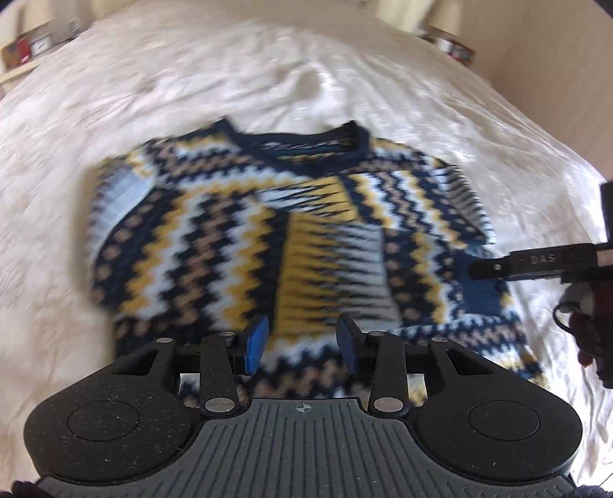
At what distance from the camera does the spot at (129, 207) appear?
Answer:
21.6 cm
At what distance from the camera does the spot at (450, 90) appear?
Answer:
68.1 cm
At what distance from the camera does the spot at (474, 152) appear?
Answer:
42.1 cm
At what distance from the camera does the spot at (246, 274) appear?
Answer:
21.0 cm
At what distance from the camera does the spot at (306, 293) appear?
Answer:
21.2 cm
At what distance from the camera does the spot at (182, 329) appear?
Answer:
17.9 cm
